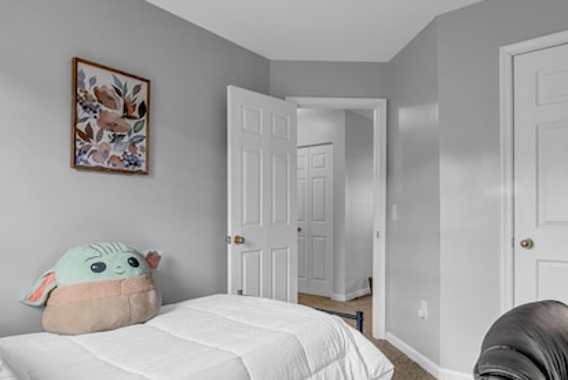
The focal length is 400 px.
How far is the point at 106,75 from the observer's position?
2.33 m

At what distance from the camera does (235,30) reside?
313 cm

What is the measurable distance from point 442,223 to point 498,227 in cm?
34

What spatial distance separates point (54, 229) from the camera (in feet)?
6.64

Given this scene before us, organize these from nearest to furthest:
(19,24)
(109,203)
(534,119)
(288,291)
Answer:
(19,24) < (109,203) < (534,119) < (288,291)

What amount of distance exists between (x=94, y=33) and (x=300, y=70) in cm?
191

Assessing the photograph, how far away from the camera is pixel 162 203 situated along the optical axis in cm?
265

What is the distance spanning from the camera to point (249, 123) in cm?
312

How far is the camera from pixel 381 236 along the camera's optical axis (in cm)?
379

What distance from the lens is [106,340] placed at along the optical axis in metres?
1.63

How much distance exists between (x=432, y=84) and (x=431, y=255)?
1236 millimetres

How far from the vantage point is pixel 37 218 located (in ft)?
6.42

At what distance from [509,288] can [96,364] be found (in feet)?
8.24

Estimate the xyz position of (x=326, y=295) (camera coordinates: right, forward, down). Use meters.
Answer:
(0.55, 5.45, 1.42)

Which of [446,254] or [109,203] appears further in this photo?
[446,254]

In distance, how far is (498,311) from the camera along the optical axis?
276 centimetres

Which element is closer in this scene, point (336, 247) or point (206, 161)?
point (206, 161)

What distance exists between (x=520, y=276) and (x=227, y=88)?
2.34m

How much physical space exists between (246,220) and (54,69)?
63.5 inches

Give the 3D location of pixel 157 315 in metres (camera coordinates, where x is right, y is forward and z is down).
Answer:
(-0.69, 2.08, 0.68)

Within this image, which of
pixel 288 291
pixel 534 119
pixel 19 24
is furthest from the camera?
pixel 288 291

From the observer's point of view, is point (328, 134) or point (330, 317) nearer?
point (330, 317)

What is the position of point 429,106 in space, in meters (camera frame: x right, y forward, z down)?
(1.04, 3.16, -0.60)
